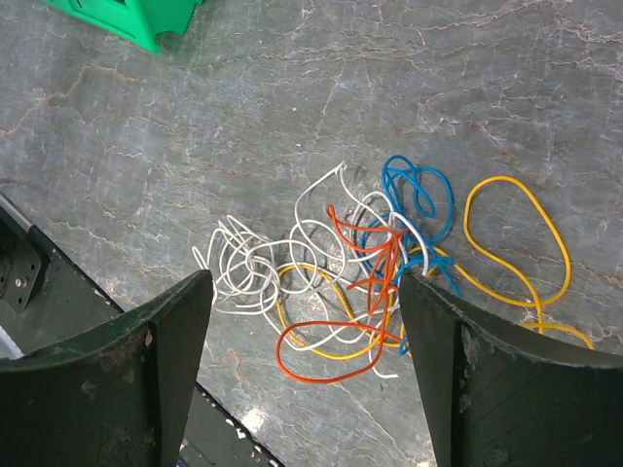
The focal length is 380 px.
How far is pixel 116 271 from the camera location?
1.112 ft

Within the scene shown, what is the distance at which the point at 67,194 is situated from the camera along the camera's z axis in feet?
1.224

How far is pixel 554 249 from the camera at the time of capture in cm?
19.7

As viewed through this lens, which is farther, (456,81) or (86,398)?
(456,81)

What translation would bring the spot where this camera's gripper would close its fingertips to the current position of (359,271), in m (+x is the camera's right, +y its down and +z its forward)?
(0.034, 0.006, 0.092)

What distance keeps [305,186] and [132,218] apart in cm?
16.9

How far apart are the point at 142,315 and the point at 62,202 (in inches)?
13.68

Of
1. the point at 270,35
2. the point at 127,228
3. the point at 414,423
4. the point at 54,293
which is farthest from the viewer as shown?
the point at 54,293

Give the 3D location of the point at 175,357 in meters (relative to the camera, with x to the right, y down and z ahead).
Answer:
(-0.038, 0.035, 0.108)

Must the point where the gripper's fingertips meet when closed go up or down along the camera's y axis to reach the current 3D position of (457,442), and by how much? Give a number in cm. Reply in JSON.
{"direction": "down", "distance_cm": 3.4}

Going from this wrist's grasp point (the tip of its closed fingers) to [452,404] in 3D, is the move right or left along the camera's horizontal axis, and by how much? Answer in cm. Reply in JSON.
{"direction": "right", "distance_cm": 3.9}

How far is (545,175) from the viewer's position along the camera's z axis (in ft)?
0.655

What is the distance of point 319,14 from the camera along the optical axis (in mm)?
260

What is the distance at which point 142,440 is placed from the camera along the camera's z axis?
87 mm

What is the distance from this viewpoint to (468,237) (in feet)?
0.700

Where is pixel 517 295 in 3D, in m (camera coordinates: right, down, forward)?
(0.112, 0.033, 0.203)

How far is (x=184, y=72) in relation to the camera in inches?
12.28

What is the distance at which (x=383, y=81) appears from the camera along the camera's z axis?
0.785 feet

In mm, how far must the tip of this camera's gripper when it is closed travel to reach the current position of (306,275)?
109

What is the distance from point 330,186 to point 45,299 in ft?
1.053

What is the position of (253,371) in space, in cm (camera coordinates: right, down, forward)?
(-4.0, 9.9, 27.3)

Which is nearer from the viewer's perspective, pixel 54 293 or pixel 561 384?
pixel 561 384

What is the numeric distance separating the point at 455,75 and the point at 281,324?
19.3cm

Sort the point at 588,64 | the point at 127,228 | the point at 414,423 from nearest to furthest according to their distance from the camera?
the point at 588,64 → the point at 414,423 → the point at 127,228

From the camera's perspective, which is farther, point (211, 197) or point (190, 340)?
point (211, 197)

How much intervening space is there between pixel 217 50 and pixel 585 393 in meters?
0.318

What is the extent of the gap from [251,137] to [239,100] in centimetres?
3.2
